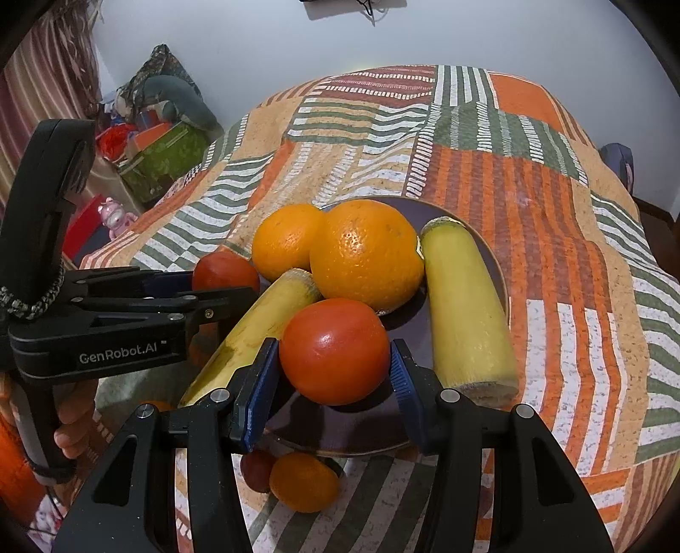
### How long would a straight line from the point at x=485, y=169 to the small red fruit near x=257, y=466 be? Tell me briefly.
Between the point at x=485, y=169 and the small red fruit near x=257, y=466, the distance is 12.2 inches.

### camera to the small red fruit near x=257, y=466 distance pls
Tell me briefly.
Measured from the camera, the small red fruit near x=257, y=466 is 4.4 inches away.

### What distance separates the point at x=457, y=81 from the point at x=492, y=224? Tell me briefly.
Taking depth into account, the point at x=457, y=81 and the point at x=492, y=224 are 13.1 inches apart.

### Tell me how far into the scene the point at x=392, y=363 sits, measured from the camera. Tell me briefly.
The distance from the camera to the point at x=392, y=363 is 4.2 inches.

